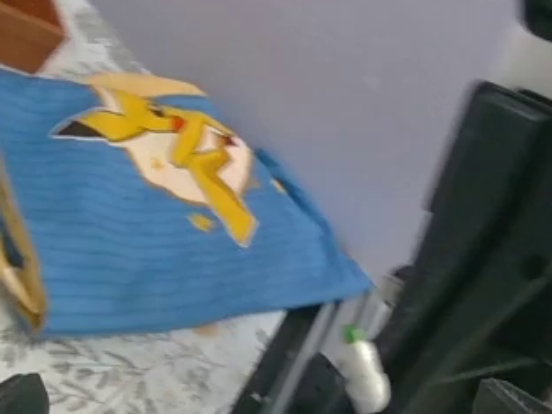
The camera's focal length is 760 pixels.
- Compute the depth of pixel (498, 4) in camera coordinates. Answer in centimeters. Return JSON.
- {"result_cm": 76.3}
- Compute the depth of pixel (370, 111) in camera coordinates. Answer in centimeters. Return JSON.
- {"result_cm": 83.3}
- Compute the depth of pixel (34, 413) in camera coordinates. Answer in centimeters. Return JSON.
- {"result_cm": 13.4}
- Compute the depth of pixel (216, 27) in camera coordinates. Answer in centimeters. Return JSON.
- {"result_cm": 84.2}
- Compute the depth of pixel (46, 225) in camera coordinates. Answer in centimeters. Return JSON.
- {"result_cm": 49.8}
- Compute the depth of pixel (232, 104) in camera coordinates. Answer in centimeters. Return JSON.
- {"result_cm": 86.7}
